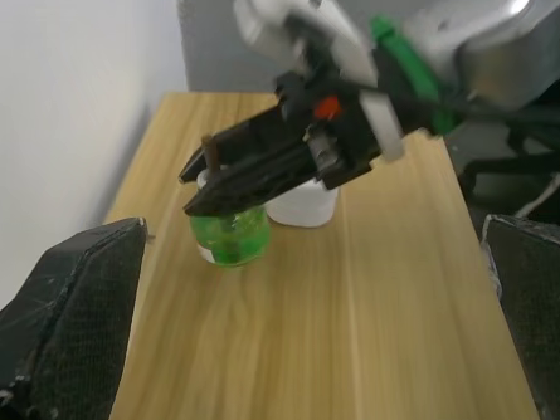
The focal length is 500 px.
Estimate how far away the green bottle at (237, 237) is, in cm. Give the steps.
Actual span ≈ 4.5 cm
Edge pixels: (198, 243), (269, 233)
Span in the image = √((269 − 198)² + (243 − 233)²) = 72 px
Depth = focal length × actual span ÷ span in the image = 500 × 4.5 ÷ 72 = 31.2 cm
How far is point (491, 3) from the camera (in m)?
0.238
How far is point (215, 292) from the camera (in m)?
0.339
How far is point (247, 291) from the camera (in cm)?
33.8
